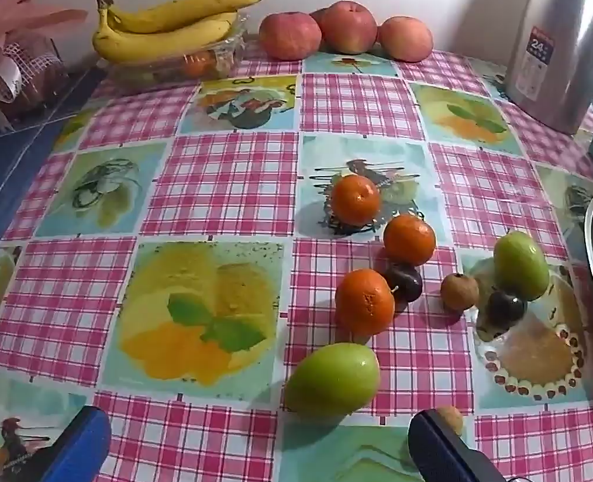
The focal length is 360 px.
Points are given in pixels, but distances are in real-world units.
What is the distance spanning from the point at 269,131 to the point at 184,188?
0.326 ft

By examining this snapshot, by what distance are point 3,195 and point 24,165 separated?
0.158 feet

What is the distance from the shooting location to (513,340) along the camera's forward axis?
0.690 feet

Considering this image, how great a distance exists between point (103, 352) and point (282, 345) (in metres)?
0.12

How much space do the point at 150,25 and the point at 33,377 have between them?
0.41 metres

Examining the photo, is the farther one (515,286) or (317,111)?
(317,111)

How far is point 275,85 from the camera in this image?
1.253 ft

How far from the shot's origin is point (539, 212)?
10.95 inches

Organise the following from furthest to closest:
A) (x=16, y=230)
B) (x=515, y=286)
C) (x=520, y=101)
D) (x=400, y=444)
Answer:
1. (x=520, y=101)
2. (x=16, y=230)
3. (x=515, y=286)
4. (x=400, y=444)

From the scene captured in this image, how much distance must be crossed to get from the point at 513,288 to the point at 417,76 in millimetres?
303

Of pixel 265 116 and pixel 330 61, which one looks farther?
pixel 330 61

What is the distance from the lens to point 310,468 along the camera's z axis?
167 mm

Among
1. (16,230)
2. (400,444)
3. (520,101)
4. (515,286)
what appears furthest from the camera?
(520,101)

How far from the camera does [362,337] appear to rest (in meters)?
0.21

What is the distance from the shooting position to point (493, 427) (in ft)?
0.58

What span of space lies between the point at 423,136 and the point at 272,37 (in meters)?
0.22

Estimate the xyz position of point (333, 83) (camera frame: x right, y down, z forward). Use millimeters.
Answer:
(45, -181, 383)

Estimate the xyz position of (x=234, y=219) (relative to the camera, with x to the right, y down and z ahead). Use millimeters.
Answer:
(-47, -17, 271)

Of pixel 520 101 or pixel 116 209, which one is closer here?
pixel 116 209

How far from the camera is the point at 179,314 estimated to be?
224 mm

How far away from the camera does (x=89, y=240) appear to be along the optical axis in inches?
10.40

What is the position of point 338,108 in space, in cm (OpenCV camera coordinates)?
(4.5, -13.7, 35.2)

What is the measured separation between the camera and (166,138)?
0.34 metres
